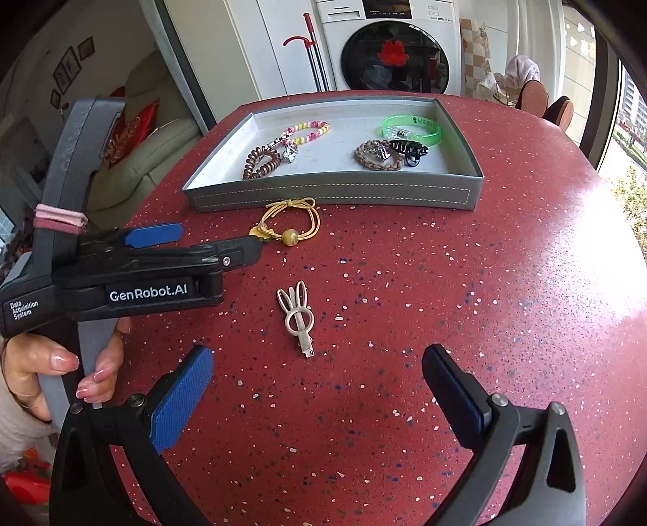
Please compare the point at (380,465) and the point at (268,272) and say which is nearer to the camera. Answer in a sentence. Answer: The point at (380,465) is the nearer one.
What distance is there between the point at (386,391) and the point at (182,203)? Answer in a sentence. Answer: They're about 31.7 centimeters apart.
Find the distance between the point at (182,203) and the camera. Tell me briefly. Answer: 28.8 centimeters, roughly.
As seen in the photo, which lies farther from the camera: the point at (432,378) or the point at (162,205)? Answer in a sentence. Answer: The point at (162,205) is further away.
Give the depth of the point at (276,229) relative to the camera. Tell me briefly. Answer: Around 21.4 centimeters.
